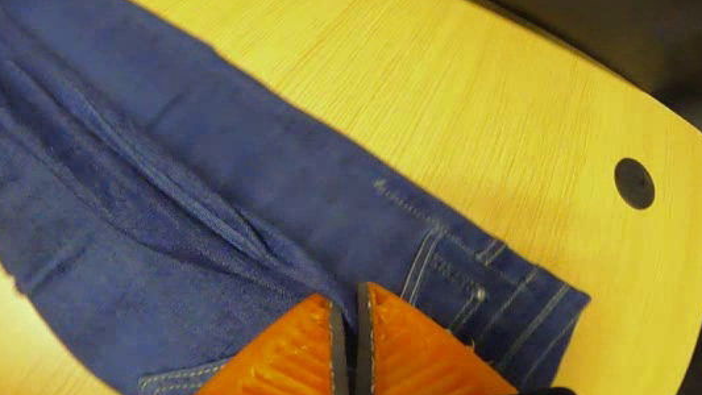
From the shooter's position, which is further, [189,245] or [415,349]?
[189,245]

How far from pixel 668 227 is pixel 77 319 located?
0.476 meters

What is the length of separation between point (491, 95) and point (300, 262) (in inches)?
8.83

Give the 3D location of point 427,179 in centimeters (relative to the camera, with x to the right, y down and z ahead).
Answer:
(5.4, -1.3, 29.3)

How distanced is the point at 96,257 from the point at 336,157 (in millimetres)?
169

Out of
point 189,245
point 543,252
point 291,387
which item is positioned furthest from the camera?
point 543,252

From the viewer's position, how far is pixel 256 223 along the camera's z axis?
23.8cm

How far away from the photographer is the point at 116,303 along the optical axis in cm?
20.4

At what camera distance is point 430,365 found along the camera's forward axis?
10.1cm

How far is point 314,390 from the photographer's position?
0.298 feet

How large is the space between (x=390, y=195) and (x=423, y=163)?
0.043 meters

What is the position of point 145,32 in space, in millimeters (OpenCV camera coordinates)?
(-165, -140, 279)

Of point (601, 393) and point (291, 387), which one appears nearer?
point (291, 387)

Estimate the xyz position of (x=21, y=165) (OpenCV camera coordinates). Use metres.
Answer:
(-0.216, -0.010, 0.215)

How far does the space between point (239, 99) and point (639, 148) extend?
37.7 cm

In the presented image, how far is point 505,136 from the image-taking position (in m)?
0.320

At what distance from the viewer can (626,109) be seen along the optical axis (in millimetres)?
364

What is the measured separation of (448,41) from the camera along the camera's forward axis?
0.347 m

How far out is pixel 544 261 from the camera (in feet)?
0.943

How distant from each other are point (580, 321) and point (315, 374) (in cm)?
26.0

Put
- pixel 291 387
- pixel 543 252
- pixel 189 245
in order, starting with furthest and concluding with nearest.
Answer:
1. pixel 543 252
2. pixel 189 245
3. pixel 291 387

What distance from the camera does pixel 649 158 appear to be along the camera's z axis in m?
0.348

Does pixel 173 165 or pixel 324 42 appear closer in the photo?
pixel 173 165
